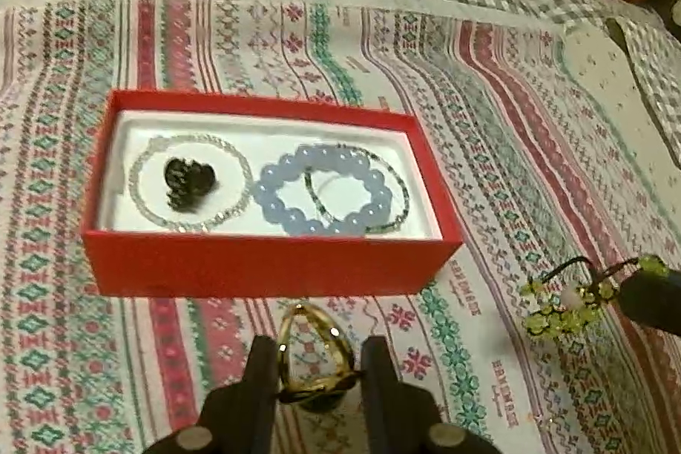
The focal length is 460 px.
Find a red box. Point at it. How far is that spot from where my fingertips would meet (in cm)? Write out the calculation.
Where the fingertips would meet: pixel (315, 356), depth ~ 13.1 cm
Red box: pixel (262, 261), depth ~ 20.6 cm
Ahead = object depth - fingertip depth = 20.6 - 13.1 = 7.5 cm
Right of the fingertips ~ -2.4 cm
Down from the fingertips ~ -2.4 cm
Straight-line distance = sqrt(ahead**2 + right**2 + down**2) = sqrt(7.5**2 + (-2.4)**2 + (-2.4)**2) = 8.2 cm
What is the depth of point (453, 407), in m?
0.229
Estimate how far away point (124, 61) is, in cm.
32.1
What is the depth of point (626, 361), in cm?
26.4
